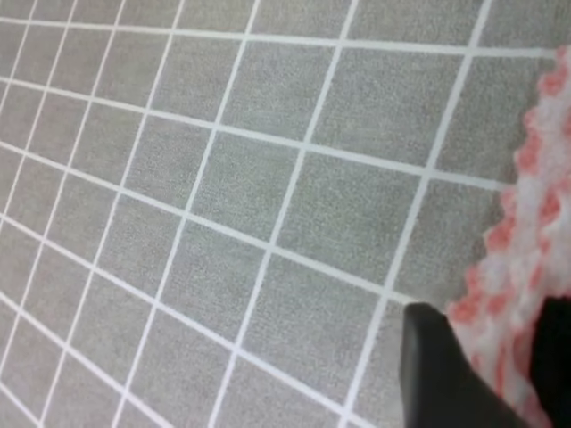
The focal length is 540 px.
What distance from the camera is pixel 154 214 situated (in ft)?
0.807

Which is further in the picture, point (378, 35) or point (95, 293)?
point (95, 293)

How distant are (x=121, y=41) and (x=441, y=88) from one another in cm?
19.2

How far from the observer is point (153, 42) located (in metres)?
0.277

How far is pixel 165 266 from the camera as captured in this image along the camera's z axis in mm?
234

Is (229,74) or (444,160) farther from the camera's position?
(229,74)

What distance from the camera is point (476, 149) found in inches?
6.28

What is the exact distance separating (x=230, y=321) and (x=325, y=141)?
0.076 metres

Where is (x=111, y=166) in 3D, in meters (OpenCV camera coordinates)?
(-0.084, -0.032, 0.277)

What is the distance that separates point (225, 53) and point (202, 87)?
18 mm

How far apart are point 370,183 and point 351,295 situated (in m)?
0.038

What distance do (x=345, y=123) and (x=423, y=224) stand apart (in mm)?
49

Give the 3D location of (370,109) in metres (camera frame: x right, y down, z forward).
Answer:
(0.032, -0.041, 0.186)

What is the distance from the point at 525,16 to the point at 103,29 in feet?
0.765

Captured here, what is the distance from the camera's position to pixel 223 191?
22.2 centimetres

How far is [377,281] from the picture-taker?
0.170 m

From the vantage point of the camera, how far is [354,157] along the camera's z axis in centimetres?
18.5

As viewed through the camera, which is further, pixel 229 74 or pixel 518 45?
pixel 229 74

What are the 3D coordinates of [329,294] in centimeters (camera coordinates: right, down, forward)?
(1.8, 2.2, 17.9)

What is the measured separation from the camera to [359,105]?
0.189m

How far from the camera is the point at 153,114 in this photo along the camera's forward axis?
26.4 cm
